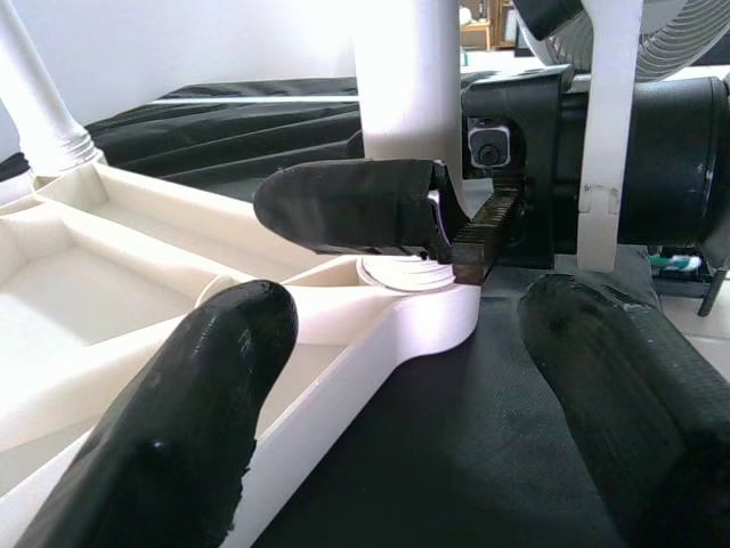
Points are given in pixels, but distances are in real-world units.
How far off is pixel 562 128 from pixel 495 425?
0.113 metres

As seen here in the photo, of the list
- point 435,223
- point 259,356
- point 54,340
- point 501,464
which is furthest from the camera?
point 54,340

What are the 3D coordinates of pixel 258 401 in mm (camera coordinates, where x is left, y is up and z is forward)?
(19, -22, 81)

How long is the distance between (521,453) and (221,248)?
191 millimetres

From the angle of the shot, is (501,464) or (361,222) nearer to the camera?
(361,222)

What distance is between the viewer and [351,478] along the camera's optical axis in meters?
0.167

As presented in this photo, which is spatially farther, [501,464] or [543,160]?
[501,464]

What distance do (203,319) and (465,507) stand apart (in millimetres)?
121

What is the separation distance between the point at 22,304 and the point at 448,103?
0.272 meters

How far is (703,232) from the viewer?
11.8 centimetres

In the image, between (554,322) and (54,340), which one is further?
(54,340)

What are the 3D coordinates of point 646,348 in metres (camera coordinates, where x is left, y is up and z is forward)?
(-0.039, -0.011, 0.066)

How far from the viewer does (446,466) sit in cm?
16.7

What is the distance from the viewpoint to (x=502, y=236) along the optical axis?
12.3cm

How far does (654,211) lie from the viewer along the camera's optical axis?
0.385 ft

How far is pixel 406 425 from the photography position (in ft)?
0.602

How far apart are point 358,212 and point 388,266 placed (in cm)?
6.6

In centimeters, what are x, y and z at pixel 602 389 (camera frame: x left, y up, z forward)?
(-3.5, -1.8, 7.1)

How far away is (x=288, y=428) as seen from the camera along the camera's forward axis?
148 millimetres

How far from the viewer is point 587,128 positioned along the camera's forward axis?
0.109 meters

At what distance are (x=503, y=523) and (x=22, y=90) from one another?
15.66 inches

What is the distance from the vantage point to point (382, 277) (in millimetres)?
185

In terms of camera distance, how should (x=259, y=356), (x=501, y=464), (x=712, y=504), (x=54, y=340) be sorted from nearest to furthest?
(x=712, y=504) < (x=259, y=356) < (x=501, y=464) < (x=54, y=340)
